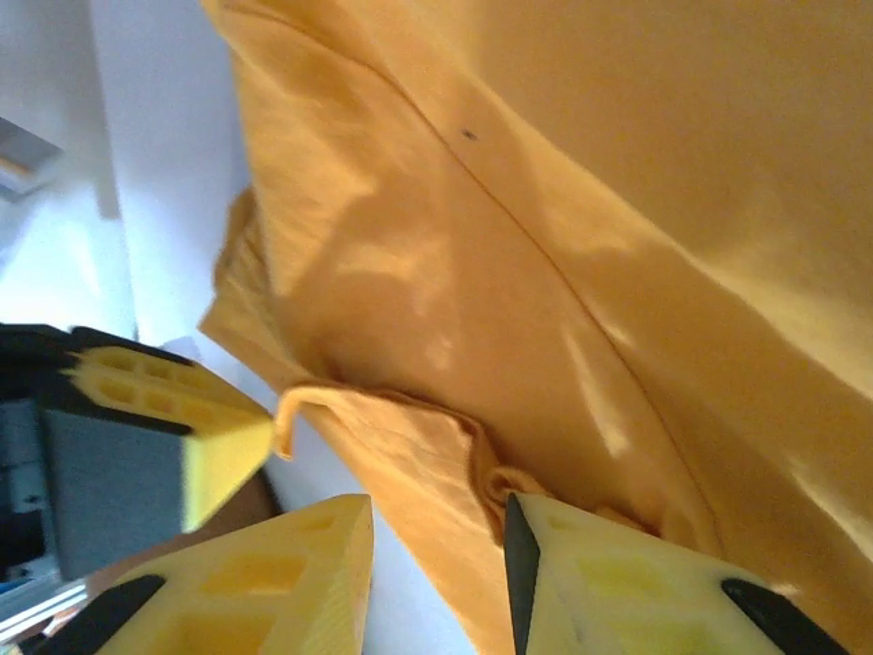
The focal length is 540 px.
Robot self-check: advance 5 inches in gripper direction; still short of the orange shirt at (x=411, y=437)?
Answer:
No.
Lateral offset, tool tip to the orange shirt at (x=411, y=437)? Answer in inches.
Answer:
0.3 inches left.
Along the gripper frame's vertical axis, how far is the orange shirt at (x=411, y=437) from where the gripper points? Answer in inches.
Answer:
1.0 inches down.
